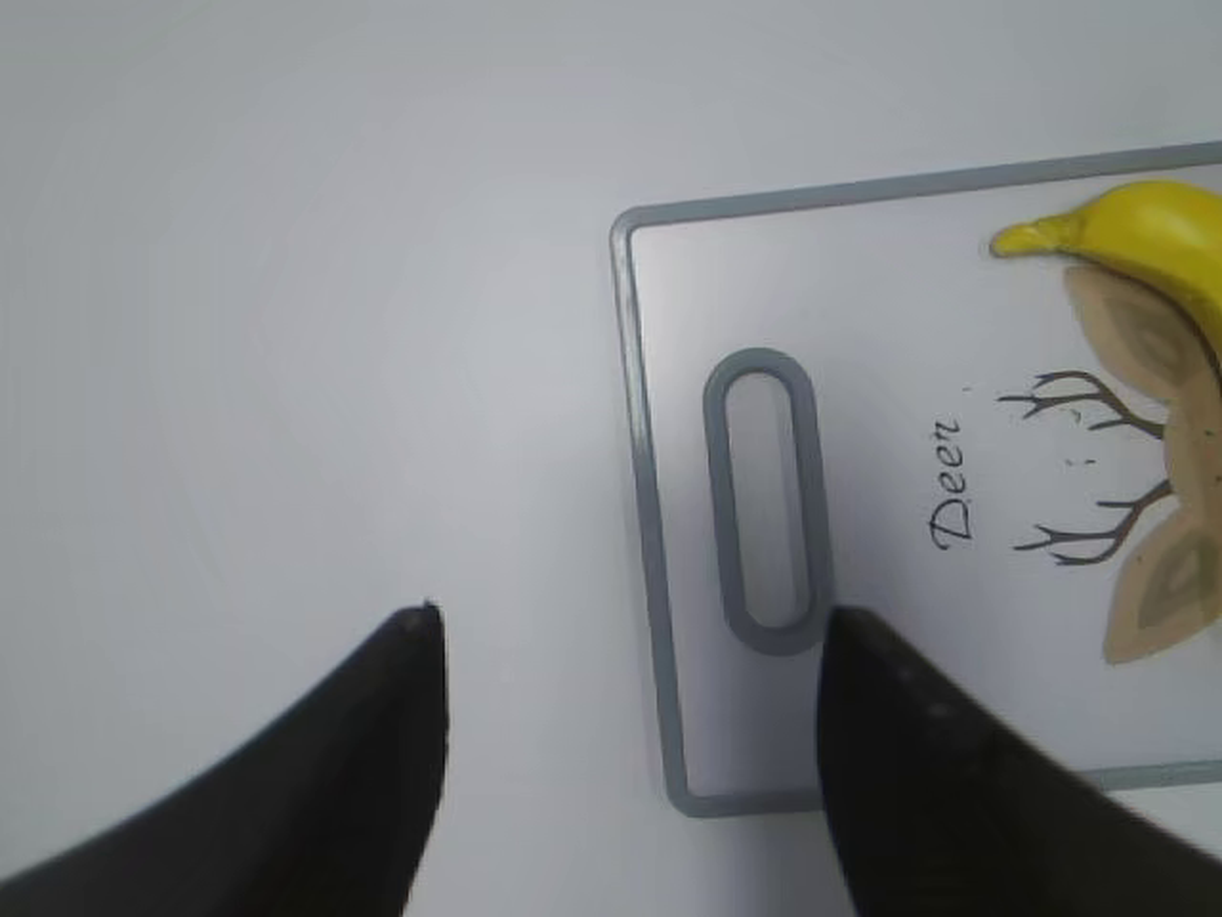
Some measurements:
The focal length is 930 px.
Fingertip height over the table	9.2 in
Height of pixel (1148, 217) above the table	1.2 in
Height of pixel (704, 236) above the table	0.0 in
